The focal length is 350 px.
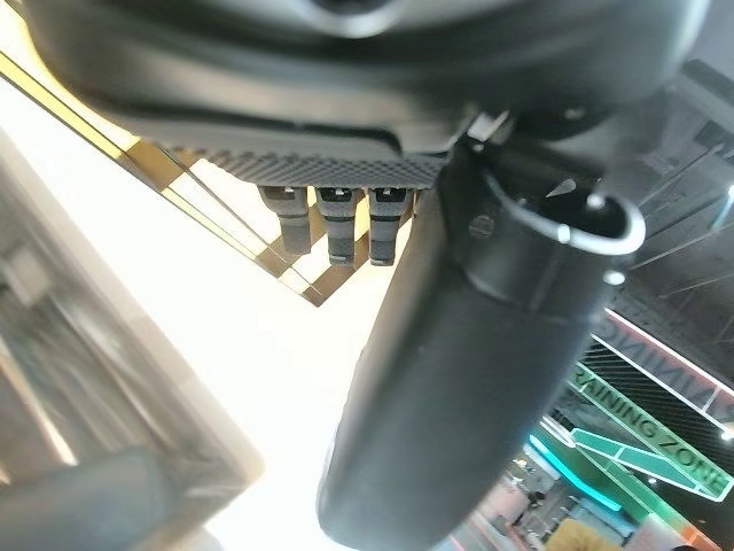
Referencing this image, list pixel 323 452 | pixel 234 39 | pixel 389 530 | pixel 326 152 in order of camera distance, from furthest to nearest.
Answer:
1. pixel 323 452
2. pixel 389 530
3. pixel 326 152
4. pixel 234 39

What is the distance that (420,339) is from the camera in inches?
2.50

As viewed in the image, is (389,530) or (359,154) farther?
(389,530)

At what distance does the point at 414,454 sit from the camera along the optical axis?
0.08 meters

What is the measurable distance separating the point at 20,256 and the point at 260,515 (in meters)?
0.22

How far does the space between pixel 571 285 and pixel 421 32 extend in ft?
0.14

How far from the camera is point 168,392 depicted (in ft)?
0.63

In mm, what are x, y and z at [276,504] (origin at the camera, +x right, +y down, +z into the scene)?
(-51, 102, 166)

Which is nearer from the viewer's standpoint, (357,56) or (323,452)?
(357,56)

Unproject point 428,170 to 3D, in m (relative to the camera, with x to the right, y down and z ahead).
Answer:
(0.009, -0.024, 0.068)

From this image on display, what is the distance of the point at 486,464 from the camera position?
7.7 cm

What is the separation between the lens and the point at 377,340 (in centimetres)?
7.4

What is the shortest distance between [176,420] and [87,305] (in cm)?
9.6

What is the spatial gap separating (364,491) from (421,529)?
20mm

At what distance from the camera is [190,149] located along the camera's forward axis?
61mm

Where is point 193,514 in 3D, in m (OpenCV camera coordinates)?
(-0.066, 0.077, 0.120)

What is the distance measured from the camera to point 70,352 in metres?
0.19

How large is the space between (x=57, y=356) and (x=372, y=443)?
208mm

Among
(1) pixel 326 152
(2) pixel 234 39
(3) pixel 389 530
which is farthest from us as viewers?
(3) pixel 389 530

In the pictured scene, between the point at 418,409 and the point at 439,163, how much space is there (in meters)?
0.05

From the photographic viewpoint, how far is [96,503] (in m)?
0.12

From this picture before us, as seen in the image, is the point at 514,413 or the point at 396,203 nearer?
the point at 514,413

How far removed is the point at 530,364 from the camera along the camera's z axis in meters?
0.06
